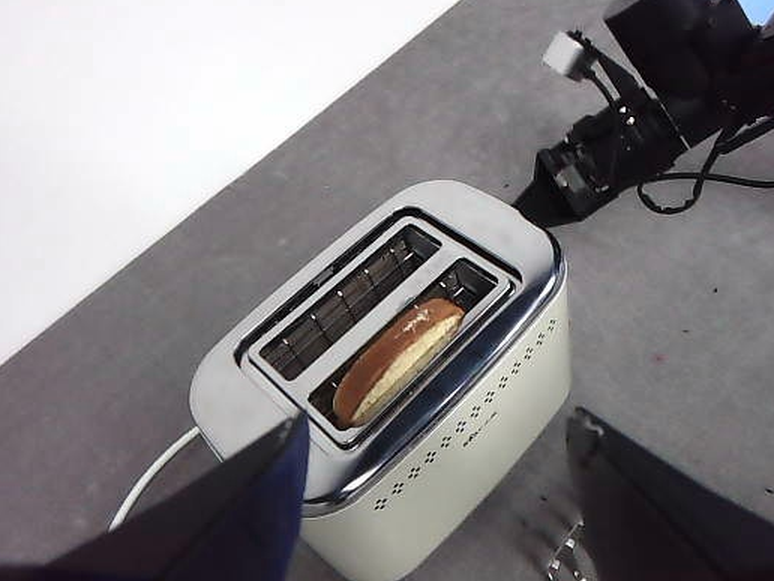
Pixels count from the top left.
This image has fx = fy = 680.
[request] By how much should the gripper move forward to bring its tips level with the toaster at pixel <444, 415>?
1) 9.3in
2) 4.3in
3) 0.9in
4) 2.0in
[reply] 1) 9.3in
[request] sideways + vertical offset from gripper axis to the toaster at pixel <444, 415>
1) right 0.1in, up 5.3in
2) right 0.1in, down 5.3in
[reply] 2) right 0.1in, down 5.3in
